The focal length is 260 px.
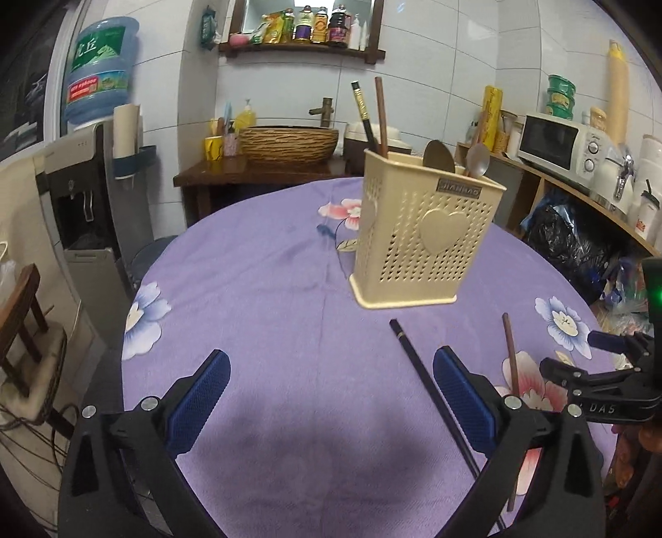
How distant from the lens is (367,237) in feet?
0.793

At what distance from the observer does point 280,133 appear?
2.302 ft

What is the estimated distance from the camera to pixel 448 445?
0.148m

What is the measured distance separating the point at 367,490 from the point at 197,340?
0.188 metres

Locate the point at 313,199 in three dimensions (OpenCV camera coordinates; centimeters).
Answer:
(-3.8, -16.6, 52.0)

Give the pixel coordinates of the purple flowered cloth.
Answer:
(269, 298)

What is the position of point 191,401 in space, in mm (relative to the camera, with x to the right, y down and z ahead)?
(-49, 43, 71)

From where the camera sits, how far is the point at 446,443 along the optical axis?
15.0 cm

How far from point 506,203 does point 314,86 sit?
1.102m

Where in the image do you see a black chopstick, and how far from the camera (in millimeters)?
[418,364], 212 millimeters

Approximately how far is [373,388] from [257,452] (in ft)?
0.341

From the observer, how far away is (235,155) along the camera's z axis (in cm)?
96.8

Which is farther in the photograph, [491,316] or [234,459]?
[491,316]

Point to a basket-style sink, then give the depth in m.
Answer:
[290,143], 0.729 m

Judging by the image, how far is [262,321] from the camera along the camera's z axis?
0.236m

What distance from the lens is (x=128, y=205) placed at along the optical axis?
644 millimetres

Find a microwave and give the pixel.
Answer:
[555, 143]

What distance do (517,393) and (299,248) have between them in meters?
0.323

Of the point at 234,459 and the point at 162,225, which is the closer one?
the point at 234,459

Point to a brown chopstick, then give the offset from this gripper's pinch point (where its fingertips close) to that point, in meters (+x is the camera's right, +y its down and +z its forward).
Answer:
(511, 360), offset (0.196, 0.055, 0.085)

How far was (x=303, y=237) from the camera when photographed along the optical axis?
1.238ft

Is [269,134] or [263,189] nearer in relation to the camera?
[269,134]

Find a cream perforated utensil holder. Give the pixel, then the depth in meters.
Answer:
(418, 232), 0.219 meters
